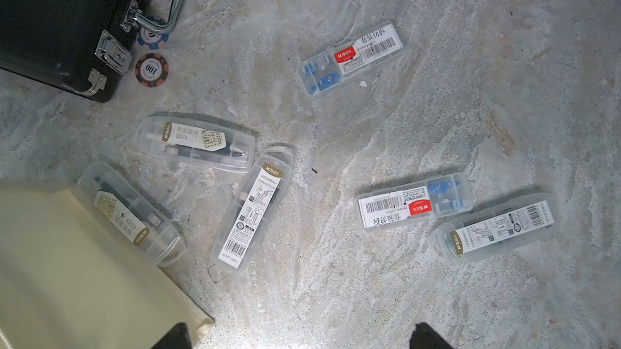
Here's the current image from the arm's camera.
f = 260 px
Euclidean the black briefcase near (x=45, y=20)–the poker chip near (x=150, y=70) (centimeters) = 9.7
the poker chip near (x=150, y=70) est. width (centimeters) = 4.0
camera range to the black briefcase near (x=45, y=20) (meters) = 0.261
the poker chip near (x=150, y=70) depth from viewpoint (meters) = 0.320
